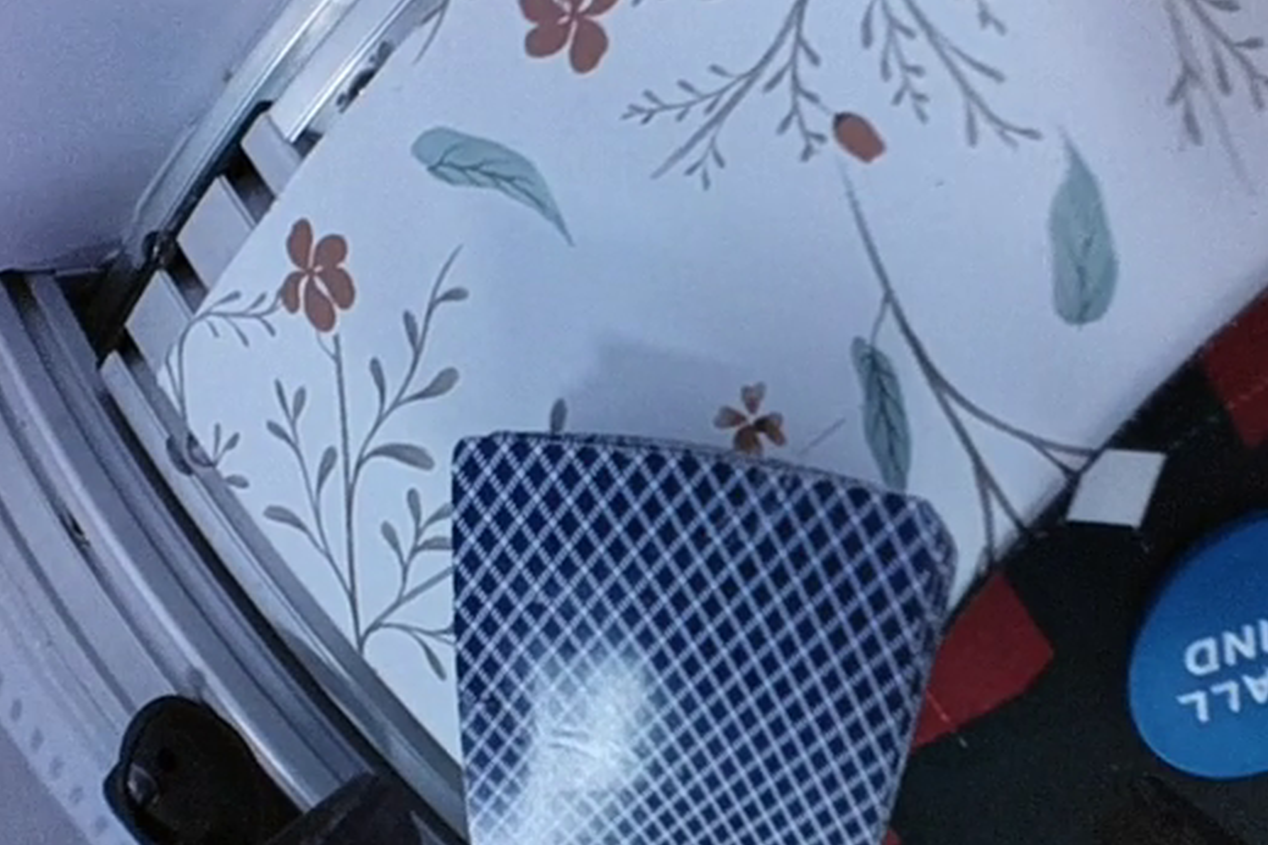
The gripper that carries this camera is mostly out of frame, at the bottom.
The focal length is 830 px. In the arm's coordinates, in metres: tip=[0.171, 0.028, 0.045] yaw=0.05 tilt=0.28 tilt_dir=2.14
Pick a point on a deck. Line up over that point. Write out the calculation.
Deck: pixel (687, 736)
Going straight down, the gripper lands at: (767, 778)
Error right in the image ≈ -0.011 m
Error up in the image ≈ 0.005 m
Image right, in the arm's axes = (cos(yaw), sin(yaw)) = (cos(0.05), sin(0.05)) = (0.999, 0.050)
Image up, in the arm's axes = (-sin(yaw), cos(yaw)) = (-0.050, 0.999)
Move = error right · image right + error up · image up = -0.011 · (0.999, 0.050) + 0.005 · (-0.050, 0.999) = (-0.011, 0.004) m
Target = tip + move = (0.171, 0.028) + (-0.011, 0.004) = (0.160, 0.032) m
Distance to move = √((-0.011)² + 0.004²) = 0.012 m
Lined up before moving (within 0.02 m)? 0.012 < 0.02, so yes
